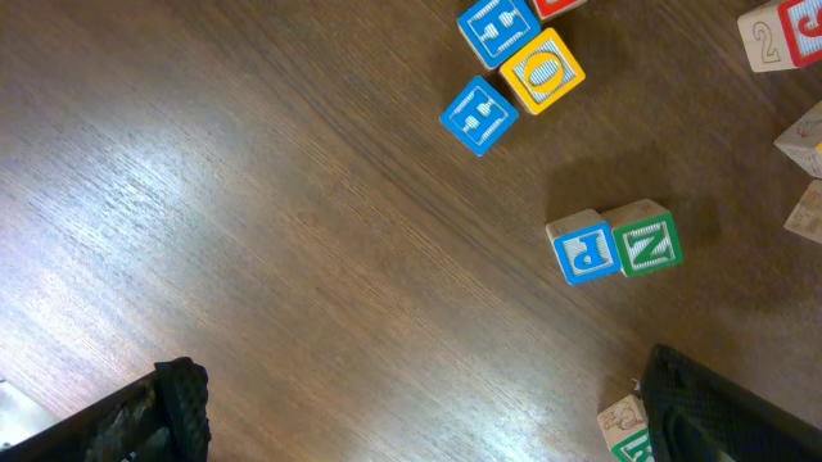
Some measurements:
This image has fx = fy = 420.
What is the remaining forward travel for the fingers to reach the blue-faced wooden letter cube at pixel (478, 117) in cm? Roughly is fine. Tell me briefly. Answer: I'd say 15 centimetres.
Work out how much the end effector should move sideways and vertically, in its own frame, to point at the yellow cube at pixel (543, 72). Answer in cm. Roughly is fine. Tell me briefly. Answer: It's 7 centimetres right and 5 centimetres up.
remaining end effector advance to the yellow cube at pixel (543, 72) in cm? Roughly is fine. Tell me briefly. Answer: Roughly 15 centimetres.
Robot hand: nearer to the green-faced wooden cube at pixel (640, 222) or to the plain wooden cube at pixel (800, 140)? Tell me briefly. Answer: Closer one's the green-faced wooden cube.
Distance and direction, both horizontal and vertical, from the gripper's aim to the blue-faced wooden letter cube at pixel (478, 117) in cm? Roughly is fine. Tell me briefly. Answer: Move the gripper 3 centimetres right and 3 centimetres up.
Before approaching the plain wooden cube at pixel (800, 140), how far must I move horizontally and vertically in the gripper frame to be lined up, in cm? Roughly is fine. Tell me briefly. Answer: The gripper should go 19 centimetres right and 2 centimetres up.
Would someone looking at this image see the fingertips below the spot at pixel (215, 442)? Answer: No.
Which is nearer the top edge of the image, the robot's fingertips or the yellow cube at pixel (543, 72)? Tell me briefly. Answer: The yellow cube at pixel (543, 72) is closer to the top edge than the robot's fingertips.
